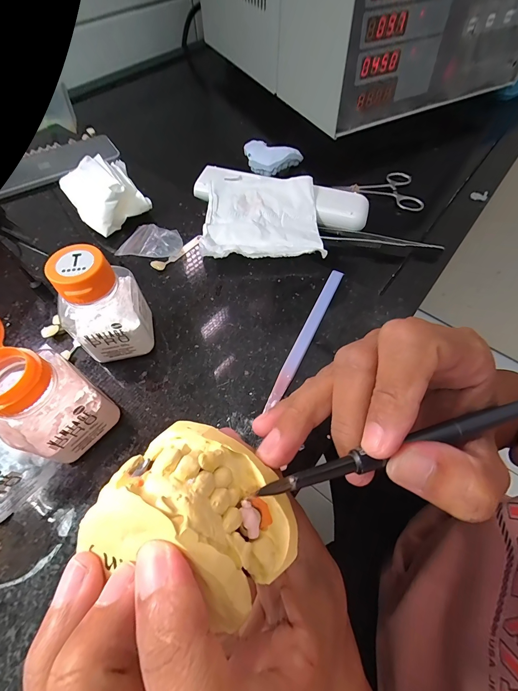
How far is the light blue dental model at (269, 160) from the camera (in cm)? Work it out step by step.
Edge pixels: (243, 146), (302, 160)
Actual size ≈ 7.2 cm
Size in pixels = sqrt((302 - 243)^2 + (160 - 146)^2) = 61 px
Focal length ≈ 300 px
Depth = focal length * actual size / size in pixels = 300 * 7.2 / 61 = 35.4 cm
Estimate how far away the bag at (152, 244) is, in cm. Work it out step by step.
Edge pixels: (123, 243), (182, 248)
Actual size ≈ 5.0 cm
Size in pixels = sqrt((182 - 123)^2 + (248 - 243)^2) = 59 px
Depth = focal length * actual size / size in pixels = 300 * 5.0 / 59 = 25.4 cm
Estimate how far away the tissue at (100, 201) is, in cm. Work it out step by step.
Edge pixels: (80, 161), (124, 223)
Actual size ≈ 7.0 cm
Size in pixels = sqrt((124 - 80)^2 + (223 - 161)^2) = 76 px
Depth = focal length * actual size / size in pixels = 300 * 7.0 / 76 = 27.6 cm
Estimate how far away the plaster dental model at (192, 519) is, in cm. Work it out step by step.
Edge pixels: (117, 470), (280, 575)
Actual size ≈ 6.5 cm
Size in pixels = sqrt((280 - 117)^2 + (575 - 470)^2) = 194 px
Depth = focal length * actual size / size in pixels = 300 * 6.5 / 194 = 10.1 cm
